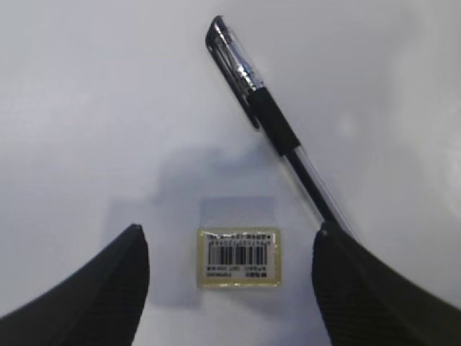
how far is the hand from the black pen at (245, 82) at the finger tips 0.069 m
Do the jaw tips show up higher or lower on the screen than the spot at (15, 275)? higher
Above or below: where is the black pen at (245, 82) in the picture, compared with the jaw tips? above
